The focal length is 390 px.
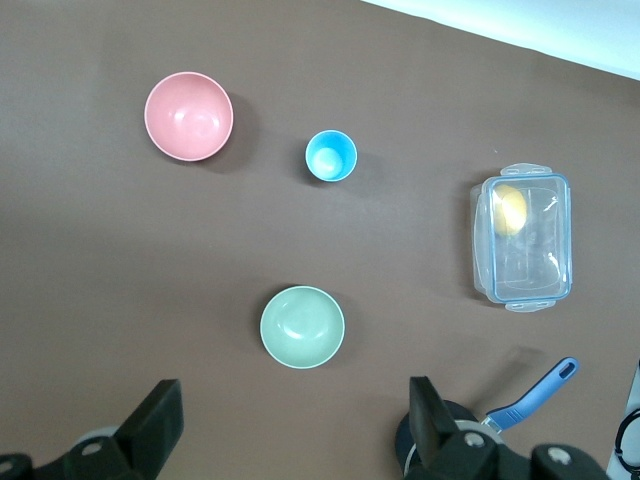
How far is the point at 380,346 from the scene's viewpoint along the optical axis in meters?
0.68

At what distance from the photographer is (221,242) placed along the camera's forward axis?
0.66 metres

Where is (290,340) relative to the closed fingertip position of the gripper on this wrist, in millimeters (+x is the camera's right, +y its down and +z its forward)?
(-44, 109, 498)

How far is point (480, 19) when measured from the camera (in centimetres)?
65.1

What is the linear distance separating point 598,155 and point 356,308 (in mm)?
508

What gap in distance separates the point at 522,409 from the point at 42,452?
80.3 centimetres

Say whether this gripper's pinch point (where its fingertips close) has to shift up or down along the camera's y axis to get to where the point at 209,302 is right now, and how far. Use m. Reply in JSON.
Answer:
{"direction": "down", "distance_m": 0.045}

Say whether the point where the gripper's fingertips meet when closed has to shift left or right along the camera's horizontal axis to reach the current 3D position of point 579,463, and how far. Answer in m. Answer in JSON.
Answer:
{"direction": "right", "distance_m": 0.072}

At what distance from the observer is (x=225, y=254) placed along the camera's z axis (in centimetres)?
65.9

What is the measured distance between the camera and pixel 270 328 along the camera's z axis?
25.47 inches

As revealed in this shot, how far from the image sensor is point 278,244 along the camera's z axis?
2.177 feet

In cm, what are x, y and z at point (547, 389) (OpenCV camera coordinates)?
(35.6, 23.4, 60.7)

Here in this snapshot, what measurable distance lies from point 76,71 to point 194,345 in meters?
0.50

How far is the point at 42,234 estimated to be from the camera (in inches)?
25.24

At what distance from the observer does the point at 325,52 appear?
25.57 inches

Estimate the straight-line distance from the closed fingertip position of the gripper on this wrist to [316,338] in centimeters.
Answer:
51.3

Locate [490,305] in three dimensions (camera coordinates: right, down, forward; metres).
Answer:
(0.300, 0.114, 0.689)

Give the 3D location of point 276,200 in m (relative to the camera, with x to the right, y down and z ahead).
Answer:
(-0.078, -0.070, 0.659)

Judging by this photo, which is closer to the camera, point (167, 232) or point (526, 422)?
point (167, 232)

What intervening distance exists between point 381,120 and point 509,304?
1.232 ft

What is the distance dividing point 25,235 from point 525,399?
0.86 m

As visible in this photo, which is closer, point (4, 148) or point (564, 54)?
point (4, 148)

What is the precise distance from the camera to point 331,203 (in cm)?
66.4

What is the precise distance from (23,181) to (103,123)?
0.16 meters
